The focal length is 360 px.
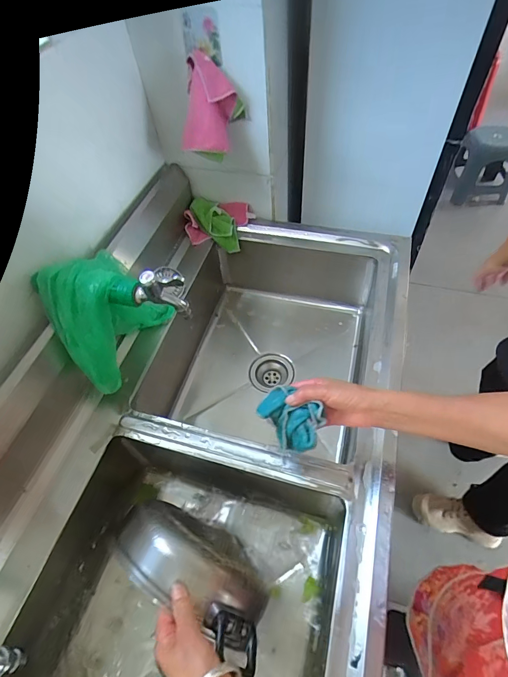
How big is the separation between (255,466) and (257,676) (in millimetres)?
317

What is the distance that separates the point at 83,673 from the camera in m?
0.543

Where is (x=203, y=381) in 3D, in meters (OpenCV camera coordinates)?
(-0.125, 0.107, 0.888)

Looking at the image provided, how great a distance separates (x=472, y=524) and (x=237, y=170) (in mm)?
1203

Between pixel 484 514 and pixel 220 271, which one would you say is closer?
pixel 220 271

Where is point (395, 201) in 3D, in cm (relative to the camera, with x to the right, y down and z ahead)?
(48.1, -46.7, 122.3)

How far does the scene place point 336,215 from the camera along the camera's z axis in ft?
4.231

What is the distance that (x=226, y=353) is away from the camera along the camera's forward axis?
3.124ft

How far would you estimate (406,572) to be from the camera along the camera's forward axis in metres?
1.114

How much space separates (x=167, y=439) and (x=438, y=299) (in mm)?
1562

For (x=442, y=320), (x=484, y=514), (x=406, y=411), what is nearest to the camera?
(x=406, y=411)

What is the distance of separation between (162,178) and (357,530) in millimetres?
803

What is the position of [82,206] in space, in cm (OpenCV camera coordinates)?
(-31.6, -24.3, 66.1)

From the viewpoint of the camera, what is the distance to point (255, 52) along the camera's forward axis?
578 mm

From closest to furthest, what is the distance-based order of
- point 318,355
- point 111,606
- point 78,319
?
1. point 78,319
2. point 111,606
3. point 318,355

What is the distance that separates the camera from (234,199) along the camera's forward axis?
0.872m

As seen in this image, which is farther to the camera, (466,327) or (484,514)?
(466,327)

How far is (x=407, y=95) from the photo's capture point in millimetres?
668

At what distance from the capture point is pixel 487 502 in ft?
3.603

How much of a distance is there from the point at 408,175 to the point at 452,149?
35.1 centimetres

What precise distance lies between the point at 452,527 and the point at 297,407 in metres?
0.964

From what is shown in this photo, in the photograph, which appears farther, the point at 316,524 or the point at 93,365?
the point at 316,524

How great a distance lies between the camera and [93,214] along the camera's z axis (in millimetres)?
676
